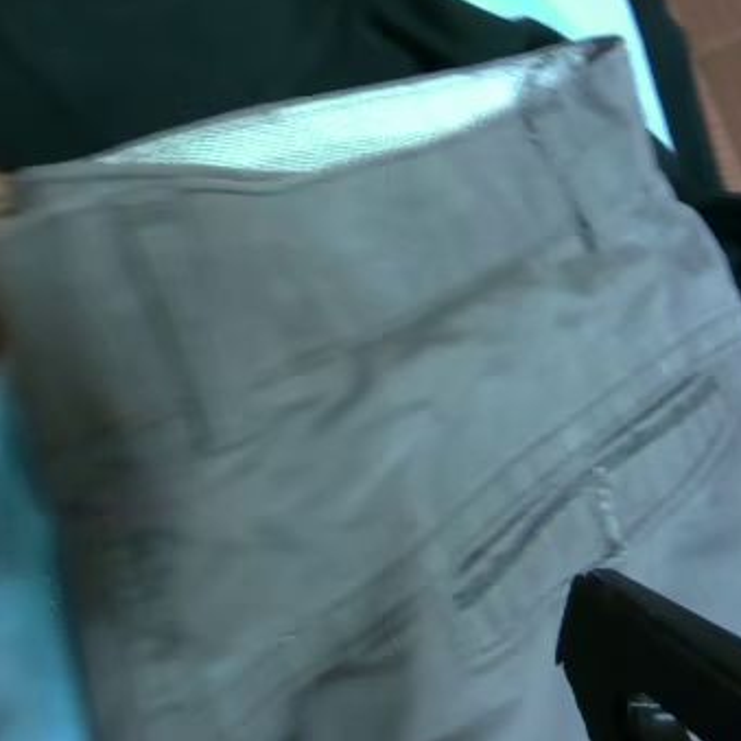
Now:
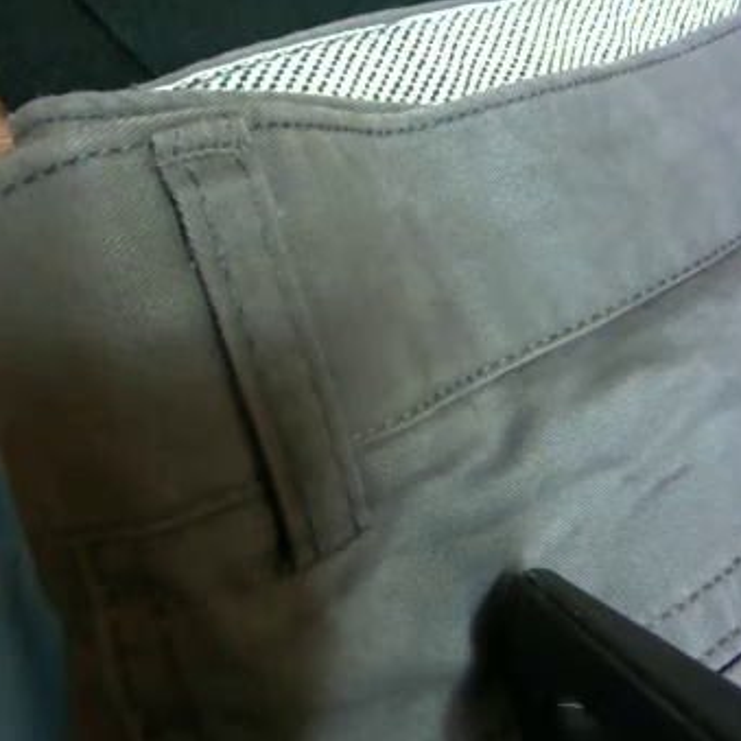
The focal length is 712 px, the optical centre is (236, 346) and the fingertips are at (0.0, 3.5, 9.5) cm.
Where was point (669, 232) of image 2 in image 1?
[459, 260]
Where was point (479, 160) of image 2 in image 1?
[329, 212]
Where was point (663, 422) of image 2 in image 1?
[451, 382]
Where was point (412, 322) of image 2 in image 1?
[283, 314]
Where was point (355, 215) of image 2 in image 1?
[246, 247]
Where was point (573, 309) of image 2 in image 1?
[392, 308]
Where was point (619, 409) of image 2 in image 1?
[422, 372]
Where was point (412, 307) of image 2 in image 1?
[283, 305]
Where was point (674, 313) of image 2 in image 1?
[456, 311]
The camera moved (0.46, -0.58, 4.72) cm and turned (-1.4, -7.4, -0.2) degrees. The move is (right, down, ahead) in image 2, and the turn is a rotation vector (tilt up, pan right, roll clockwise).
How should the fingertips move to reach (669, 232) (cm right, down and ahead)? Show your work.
Match in image 1: (459, 260)
Lens distortion: small
Without the rotation = (459, 260) rotated by (1.4, 7.4, 0.2) degrees = (566, 238)
Parallax in x = 566 - 669 = -103 px
Pixels from centre = 566 - 236 = 330 px
Depth = (focal length · move right - pixels from centre · move ahead) / parallax = (712 · 0.46 - 330 · 4.72) / (-103) = (327.52 - 1557.6) / (-103) = -1230.08 / (-103) = 11.9 cm
Right of the camera = (x - centre x) · depth / focal length = (669 - 236) · 11.9 / 712 = 7.2 cm
Down from the camera = (y - centre y) · depth / focal length = (232 - 346) · 11.9 / 712 = -1.9 cm
Offset = (right, down, depth) - fingertips = (7.2, -1.9, 11.9) - (0.0, 3.5, 9.5) = (7.2, -5.4, 2.4) cm
Would the fingertips close on that exact spot? no
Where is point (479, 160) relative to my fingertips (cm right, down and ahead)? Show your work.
Match in image 1: (329, 212)
Lens distortion: small
Without the rotation = (329, 212) rotated by (1.4, 7.4, 0.2) degrees = (426, 191)
Parallax in x = 426 - 479 = -53 px
Pixels from centre = 426 - 236 = 190 px
Depth = (focal length · move right - pixels from centre · move ahead) / parallax = (712 · 0.46 - 190 · 4.72) / (-53) = (327.52 - 896.8) / (-53) = -569.28 / (-53) = 10.7 cm
Right of the camera = (x - centre x) · depth / focal length = (479 - 236) · 10.7 / 712 = 3.7 cm
Down from the camera = (y - centre y) · depth / focal length = (160 - 346) · 10.7 / 712 = -2.8 cm
Offset = (right, down, depth) - fingertips = (3.7, -2.8, 10.7) - (0.0, 3.5, 9.5) = (3.7, -6.3, 1.2) cm
Would the fingertips close on that exact spot? no
